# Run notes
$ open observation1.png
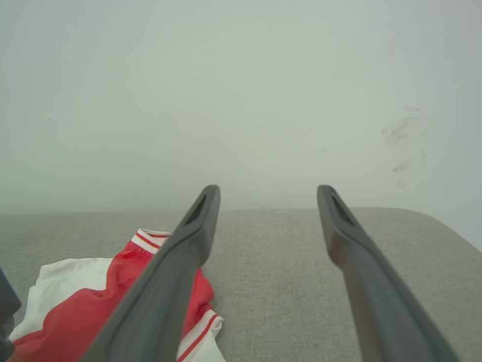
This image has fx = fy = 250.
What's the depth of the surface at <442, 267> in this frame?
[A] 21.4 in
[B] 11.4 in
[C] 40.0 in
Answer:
B
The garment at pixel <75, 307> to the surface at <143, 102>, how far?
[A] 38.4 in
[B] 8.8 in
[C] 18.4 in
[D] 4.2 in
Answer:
C
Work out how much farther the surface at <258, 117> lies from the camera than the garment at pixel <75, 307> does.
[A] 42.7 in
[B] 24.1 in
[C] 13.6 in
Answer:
C
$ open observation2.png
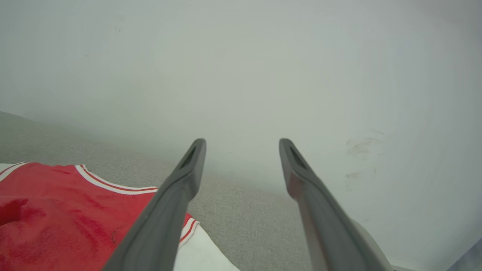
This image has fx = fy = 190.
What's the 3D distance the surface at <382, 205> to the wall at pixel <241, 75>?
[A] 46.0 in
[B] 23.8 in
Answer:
B
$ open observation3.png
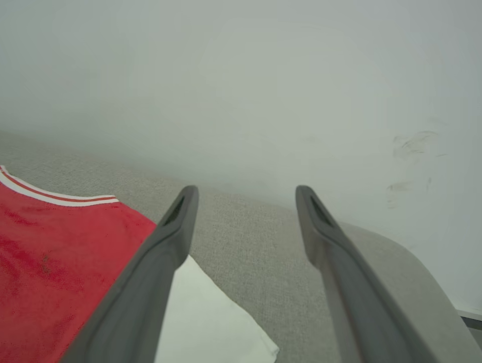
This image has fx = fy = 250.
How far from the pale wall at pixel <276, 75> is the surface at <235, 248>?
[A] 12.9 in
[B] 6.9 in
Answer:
A
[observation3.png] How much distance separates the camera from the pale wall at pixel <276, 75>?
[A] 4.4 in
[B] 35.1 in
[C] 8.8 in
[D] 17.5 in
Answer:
D
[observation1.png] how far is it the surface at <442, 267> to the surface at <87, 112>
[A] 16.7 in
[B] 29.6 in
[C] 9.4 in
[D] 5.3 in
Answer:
B
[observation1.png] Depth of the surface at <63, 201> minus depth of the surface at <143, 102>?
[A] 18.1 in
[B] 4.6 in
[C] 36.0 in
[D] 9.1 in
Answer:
B
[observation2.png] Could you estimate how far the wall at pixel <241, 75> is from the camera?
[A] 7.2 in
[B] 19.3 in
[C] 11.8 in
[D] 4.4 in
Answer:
B
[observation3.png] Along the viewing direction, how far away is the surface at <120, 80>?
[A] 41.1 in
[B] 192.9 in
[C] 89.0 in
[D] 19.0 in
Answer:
D
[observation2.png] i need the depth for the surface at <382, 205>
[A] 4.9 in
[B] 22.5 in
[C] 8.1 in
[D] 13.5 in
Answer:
B
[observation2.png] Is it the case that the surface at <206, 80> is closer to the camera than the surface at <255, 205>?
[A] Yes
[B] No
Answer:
B
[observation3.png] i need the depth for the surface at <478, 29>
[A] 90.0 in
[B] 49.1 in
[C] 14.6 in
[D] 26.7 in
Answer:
C
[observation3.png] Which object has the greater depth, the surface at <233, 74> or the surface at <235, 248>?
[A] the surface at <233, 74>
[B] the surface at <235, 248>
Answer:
A
